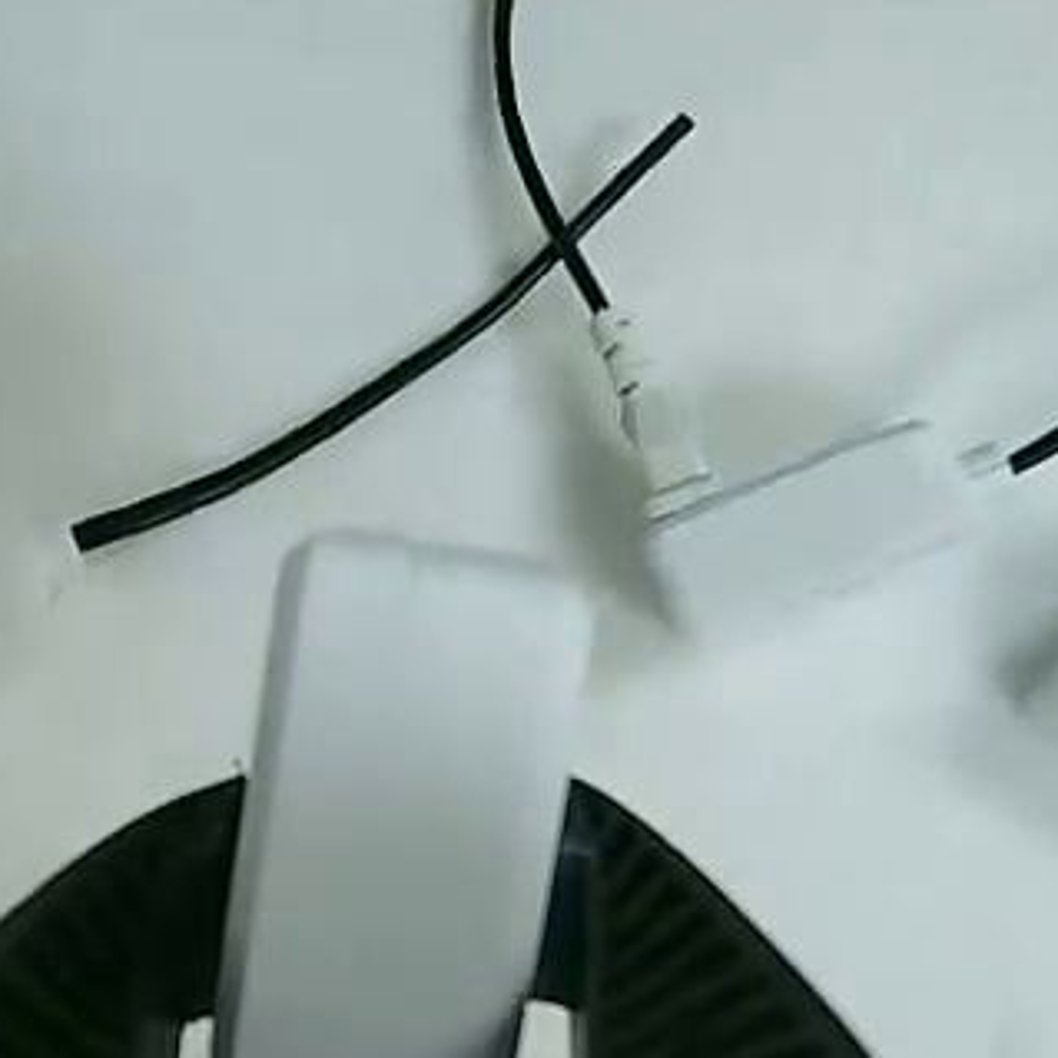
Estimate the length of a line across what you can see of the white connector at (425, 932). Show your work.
Actual size ≈ 2.4 cm
Endpoints: (230, 902), (538, 950)
Size in the image = √((538 − 230)² + (950 − 902)²) = 312 px
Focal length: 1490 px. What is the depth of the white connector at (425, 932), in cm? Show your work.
Depth = focal length × actual size ÷ size in the image = 1490 × 2.4 ÷ 312 = 11.5 cm
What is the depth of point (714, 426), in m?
0.265
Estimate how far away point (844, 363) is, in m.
0.267
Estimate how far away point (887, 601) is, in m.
0.262
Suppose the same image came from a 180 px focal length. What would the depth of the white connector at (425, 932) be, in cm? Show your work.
Depth = focal length × actual size ÷ size in the image = 180 × 2.4 ÷ 312 = 1.4 cm
